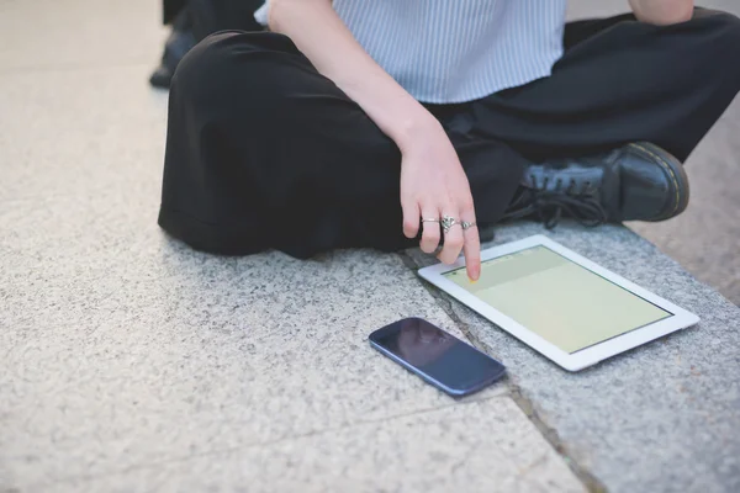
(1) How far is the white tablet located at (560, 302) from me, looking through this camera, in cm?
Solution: 114.2cm or so.
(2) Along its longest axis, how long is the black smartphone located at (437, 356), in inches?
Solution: I'd guess 4.8in.
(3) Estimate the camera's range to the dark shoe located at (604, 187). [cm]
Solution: 129.3cm, roughly.
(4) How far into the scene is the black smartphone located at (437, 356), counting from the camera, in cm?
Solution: Its depth is about 104.3cm.
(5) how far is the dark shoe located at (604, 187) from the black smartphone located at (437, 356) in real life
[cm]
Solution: Roughly 37.0cm.
